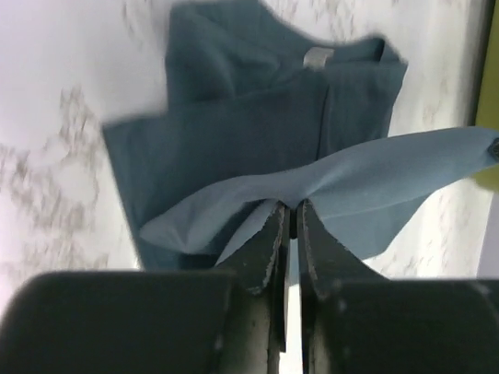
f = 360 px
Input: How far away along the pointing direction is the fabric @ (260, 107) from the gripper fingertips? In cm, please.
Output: 13.8 centimetres
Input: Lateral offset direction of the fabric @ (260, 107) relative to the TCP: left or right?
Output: left
